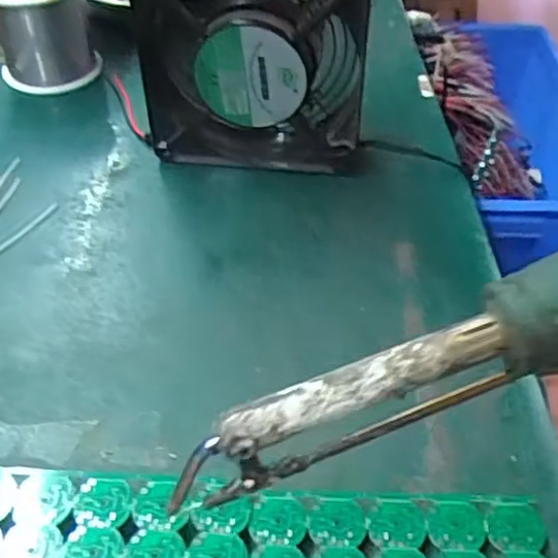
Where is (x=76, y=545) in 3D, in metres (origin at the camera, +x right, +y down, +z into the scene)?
(-0.071, 0.094, 0.251)

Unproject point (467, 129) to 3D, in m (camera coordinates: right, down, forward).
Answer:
(0.285, -0.226, 1.059)

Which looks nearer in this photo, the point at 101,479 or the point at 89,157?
the point at 101,479

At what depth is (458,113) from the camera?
41.81 inches

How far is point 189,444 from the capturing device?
0.953 feet

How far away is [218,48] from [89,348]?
0.540 feet

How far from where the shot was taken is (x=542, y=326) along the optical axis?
0.183 metres

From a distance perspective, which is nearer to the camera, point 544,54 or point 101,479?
point 101,479

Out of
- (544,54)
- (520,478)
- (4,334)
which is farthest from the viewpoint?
(544,54)

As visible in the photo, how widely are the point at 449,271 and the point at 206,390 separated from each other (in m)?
0.139

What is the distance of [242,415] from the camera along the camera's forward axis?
0.190 metres

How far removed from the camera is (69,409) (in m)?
0.301

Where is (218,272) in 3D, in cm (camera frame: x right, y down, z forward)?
(-3.1, -0.3, 36.0)

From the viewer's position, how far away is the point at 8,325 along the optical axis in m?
0.331

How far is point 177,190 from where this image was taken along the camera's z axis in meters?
0.403

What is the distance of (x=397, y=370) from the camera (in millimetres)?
189

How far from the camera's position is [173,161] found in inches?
16.53

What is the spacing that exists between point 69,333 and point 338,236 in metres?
0.145

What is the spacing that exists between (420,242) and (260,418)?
208 millimetres

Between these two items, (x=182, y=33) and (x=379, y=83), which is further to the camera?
(x=379, y=83)

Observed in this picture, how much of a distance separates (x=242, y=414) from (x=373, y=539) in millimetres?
98

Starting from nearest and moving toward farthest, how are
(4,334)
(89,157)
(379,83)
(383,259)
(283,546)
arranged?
(283,546)
(4,334)
(383,259)
(89,157)
(379,83)

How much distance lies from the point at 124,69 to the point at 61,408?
0.280 metres
